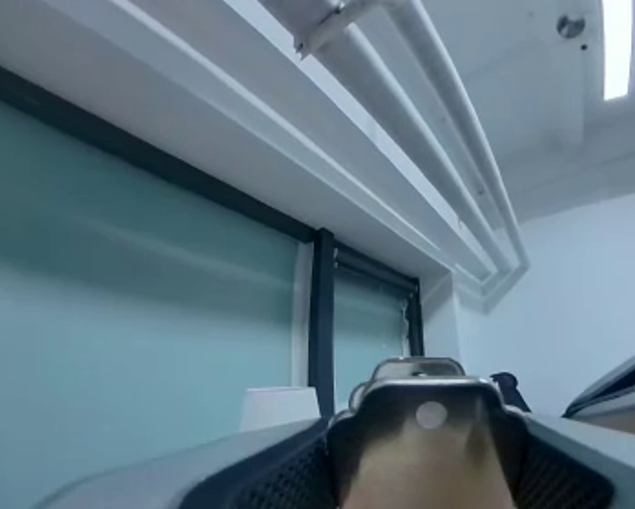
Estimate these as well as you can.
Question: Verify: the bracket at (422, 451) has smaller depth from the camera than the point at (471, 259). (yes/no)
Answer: Yes.

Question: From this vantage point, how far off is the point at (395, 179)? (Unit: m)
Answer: 1.27 m.

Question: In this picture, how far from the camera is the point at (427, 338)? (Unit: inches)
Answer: 66 in.

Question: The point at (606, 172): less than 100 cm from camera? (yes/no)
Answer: No.

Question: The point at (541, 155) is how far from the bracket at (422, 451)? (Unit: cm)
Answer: 342 cm.

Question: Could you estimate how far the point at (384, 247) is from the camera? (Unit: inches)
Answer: 57 in.

